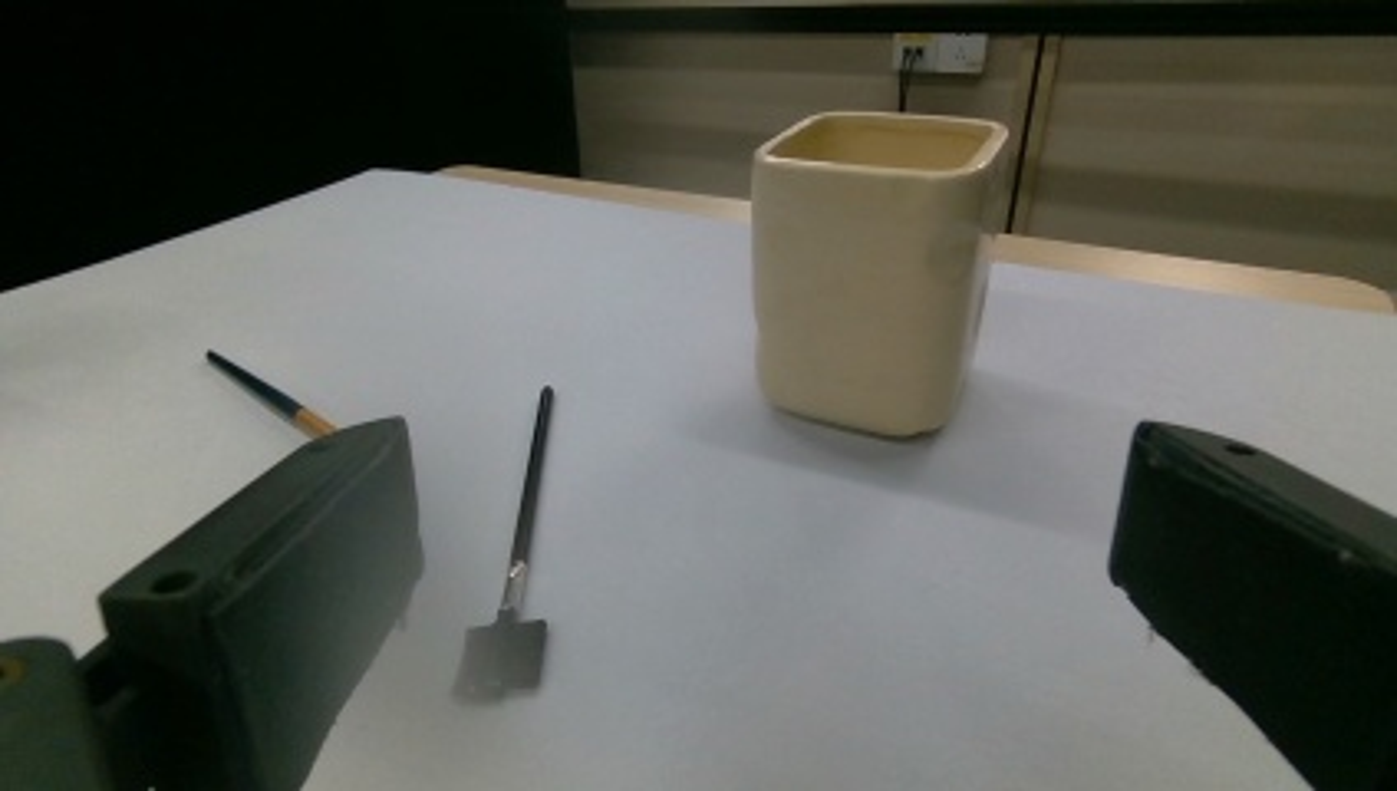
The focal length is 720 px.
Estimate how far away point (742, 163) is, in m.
1.698
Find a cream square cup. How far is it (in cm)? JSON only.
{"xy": [874, 182], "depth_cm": 23.4}
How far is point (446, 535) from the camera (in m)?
0.262
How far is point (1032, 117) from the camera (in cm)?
136.5
